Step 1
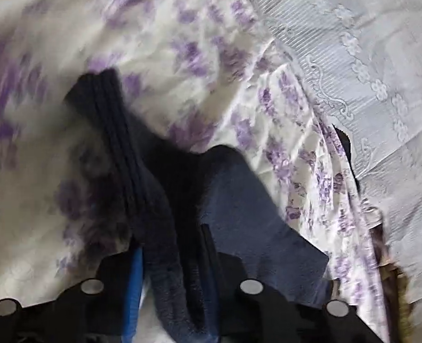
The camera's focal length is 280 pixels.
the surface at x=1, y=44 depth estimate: 9.6 centimeters
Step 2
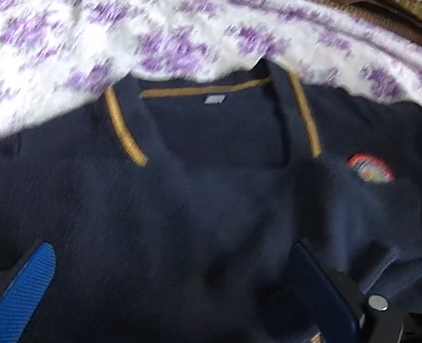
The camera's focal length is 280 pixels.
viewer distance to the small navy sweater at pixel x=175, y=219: 14.5 centimeters
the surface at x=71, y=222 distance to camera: 12.9 centimeters
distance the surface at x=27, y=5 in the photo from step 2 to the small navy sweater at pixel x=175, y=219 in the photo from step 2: 31.3 centimeters
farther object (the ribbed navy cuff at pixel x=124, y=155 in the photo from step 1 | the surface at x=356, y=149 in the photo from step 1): the surface at x=356, y=149 in the photo from step 1
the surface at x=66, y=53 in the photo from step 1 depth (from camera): 12.9 centimeters
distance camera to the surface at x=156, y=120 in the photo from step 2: 18.9 centimeters
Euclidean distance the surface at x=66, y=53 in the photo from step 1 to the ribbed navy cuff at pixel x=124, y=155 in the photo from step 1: 6.9 centimeters
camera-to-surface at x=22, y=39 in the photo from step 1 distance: 10.7 centimeters
